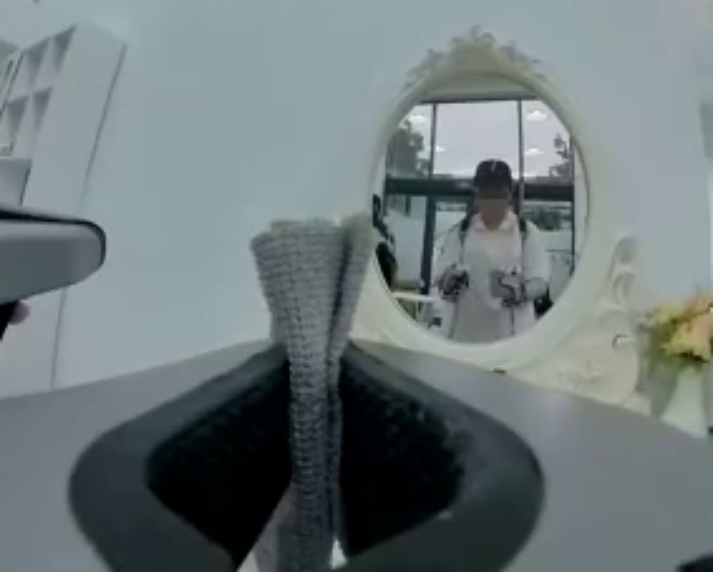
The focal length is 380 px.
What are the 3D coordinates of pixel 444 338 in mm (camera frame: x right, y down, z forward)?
(174, 109, 789)

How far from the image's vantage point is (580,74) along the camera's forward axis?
652 mm

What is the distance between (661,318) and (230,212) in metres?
0.992

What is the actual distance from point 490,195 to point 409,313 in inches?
11.72

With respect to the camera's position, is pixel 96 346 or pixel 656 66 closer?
pixel 656 66

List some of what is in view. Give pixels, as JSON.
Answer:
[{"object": "oval mirror", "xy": [487, 210]}]

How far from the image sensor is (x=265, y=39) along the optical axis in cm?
96.6

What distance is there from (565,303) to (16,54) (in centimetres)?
261.6

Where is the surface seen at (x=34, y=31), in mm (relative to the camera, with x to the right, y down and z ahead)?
(-2327, -1607, 1735)

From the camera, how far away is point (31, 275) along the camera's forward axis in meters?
0.133

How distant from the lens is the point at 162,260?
3.576 ft

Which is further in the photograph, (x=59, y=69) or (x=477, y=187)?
(x=59, y=69)

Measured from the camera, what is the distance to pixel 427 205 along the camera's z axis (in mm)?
818

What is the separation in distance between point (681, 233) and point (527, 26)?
54.3 centimetres

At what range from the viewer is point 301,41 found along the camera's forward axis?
0.915 meters

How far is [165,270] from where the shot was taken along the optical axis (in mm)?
1085

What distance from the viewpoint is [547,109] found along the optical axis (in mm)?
696

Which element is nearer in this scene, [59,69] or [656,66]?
[656,66]
